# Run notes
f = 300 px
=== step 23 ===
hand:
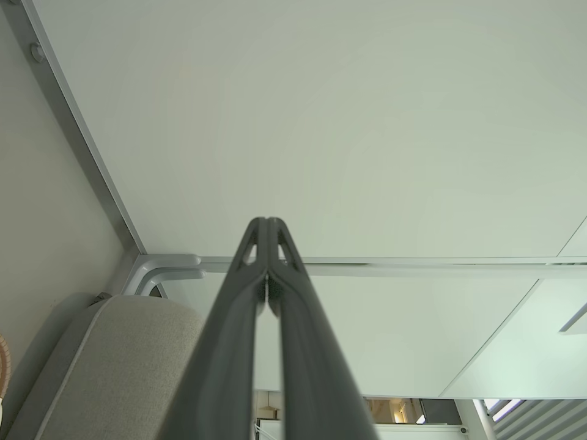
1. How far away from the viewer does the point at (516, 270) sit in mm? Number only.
884
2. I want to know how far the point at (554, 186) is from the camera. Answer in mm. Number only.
753
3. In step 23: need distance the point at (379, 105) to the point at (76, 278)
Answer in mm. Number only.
818
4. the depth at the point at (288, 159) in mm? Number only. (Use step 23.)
690
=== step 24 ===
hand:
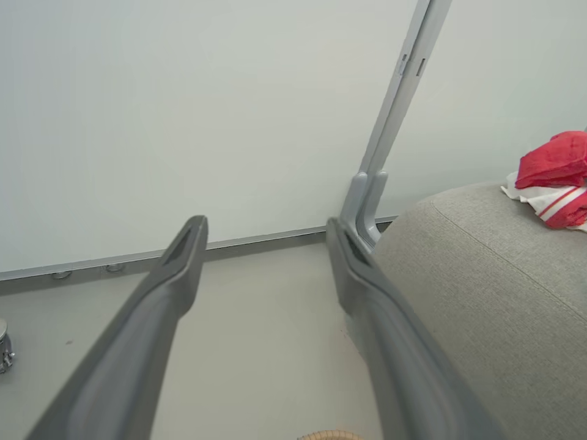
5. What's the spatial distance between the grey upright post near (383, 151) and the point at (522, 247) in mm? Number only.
439
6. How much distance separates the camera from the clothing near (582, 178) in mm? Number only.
430
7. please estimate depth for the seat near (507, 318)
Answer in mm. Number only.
385
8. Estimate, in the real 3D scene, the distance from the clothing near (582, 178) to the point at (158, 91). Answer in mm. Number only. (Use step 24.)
632
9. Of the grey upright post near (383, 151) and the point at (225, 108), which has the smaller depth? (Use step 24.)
point at (225, 108)
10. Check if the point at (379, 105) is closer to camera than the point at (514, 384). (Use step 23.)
Yep.
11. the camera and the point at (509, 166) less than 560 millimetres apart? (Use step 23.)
Nope.
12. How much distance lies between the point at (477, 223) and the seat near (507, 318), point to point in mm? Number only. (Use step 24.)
138
